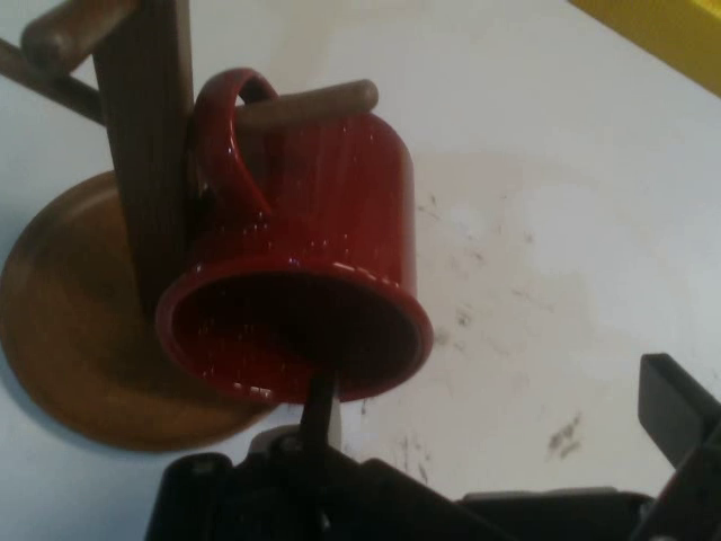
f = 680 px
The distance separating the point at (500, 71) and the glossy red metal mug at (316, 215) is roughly 29 centimeters.
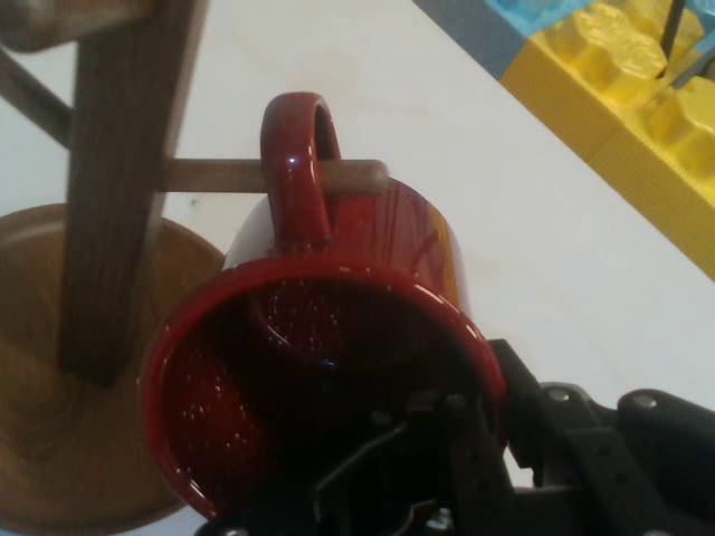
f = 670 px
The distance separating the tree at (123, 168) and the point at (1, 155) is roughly 19 centimeters.
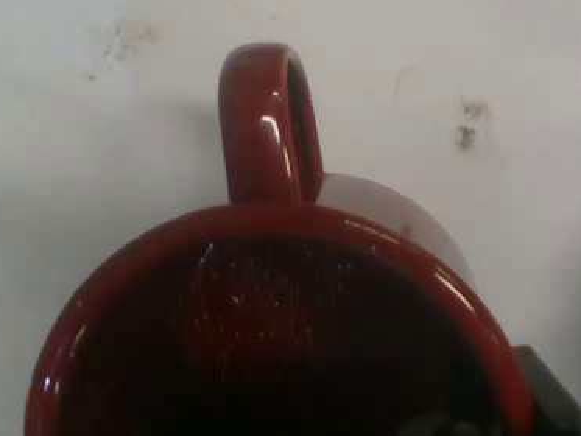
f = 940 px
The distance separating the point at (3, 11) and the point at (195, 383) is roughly 16 centimeters.
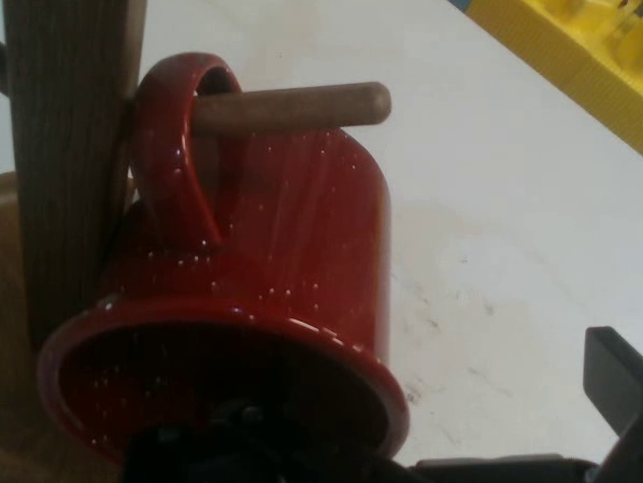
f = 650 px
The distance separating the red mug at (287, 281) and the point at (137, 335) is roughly 8 centimeters.
